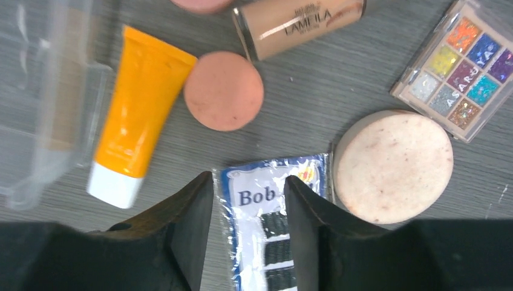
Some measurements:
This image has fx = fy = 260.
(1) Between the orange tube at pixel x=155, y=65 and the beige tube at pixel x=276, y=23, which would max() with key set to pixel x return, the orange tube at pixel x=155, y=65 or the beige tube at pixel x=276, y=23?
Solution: The beige tube.
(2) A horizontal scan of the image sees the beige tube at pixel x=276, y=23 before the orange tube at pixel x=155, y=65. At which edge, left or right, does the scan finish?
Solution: Left.
